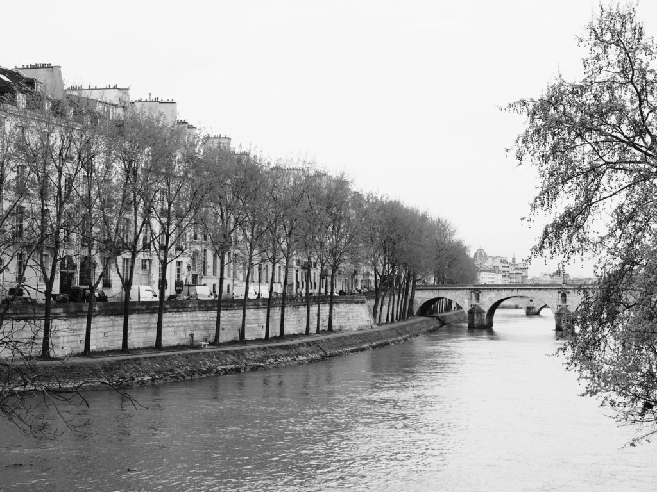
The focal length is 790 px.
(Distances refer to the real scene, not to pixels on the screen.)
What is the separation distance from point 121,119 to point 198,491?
27817 millimetres

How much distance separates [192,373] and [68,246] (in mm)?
13699

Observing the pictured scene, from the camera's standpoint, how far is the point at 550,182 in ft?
49.2

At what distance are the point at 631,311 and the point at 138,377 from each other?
98.0 feet

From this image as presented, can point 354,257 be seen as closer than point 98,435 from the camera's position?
No

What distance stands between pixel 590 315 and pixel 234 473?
13.2 m

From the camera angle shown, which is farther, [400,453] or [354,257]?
[354,257]

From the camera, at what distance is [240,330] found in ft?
186

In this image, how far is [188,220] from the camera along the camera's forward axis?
1864 inches

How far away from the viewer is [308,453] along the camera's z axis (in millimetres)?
26719

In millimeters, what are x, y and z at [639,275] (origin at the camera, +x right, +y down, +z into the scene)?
(5715, 537, 14469)

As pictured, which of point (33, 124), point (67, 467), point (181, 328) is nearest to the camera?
point (67, 467)

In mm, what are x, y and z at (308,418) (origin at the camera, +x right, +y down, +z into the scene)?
(-846, 7210, 32938)

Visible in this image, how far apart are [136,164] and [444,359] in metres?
28.7

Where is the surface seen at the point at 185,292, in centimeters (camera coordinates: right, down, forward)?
(-1196, 390, 6594)

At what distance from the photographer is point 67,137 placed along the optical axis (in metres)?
38.9

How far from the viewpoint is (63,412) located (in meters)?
31.7

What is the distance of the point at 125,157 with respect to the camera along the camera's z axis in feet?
142

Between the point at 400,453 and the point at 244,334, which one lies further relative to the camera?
the point at 244,334

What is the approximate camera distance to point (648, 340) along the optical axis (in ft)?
48.2

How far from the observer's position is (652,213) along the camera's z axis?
555 inches

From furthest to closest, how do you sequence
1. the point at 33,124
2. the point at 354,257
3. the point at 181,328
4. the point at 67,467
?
the point at 354,257 > the point at 181,328 > the point at 33,124 > the point at 67,467

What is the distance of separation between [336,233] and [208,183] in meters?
21.4
